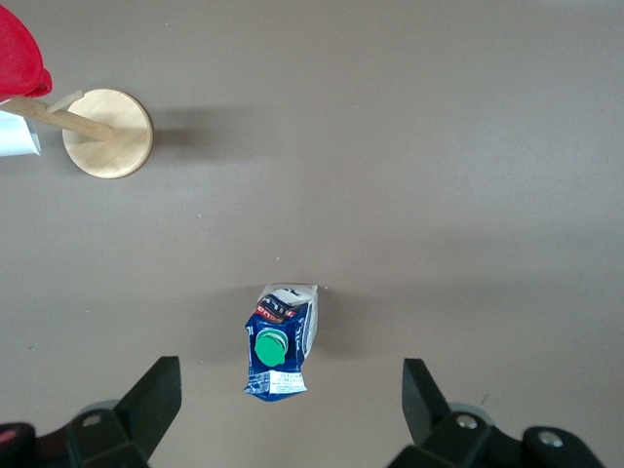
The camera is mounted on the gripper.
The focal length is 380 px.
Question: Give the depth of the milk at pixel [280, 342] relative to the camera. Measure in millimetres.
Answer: 369

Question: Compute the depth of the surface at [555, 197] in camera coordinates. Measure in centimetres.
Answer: 54.9

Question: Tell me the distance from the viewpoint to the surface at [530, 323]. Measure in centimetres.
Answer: 56.8

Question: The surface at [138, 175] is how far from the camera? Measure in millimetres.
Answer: 550

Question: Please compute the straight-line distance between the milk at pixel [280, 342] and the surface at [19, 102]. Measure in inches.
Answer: 13.2

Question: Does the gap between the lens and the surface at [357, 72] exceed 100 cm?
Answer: No.

